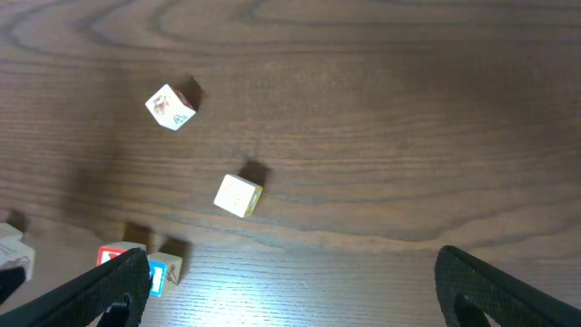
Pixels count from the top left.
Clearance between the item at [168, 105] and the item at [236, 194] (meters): 0.077
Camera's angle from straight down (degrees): 11
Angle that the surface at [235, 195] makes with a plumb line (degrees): 89
